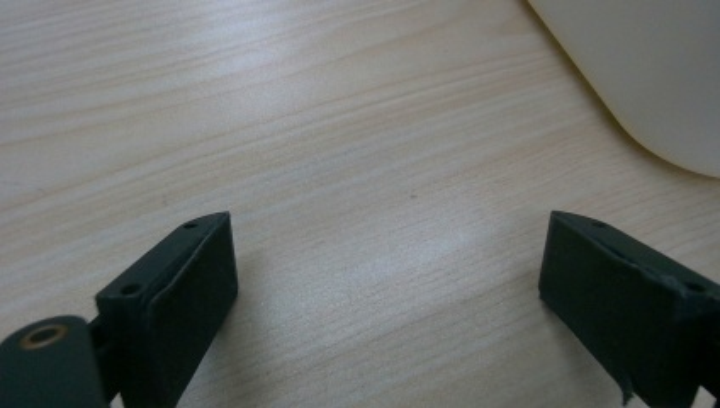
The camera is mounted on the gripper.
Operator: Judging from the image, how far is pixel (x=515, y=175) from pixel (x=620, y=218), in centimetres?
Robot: 3.4 cm
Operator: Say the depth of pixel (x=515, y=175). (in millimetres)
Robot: 121 mm
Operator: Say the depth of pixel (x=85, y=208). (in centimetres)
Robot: 11.3 cm
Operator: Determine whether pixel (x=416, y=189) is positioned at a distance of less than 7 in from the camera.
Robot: yes
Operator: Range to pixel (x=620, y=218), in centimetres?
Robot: 11.4 cm
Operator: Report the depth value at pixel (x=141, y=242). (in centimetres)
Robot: 10.8 cm
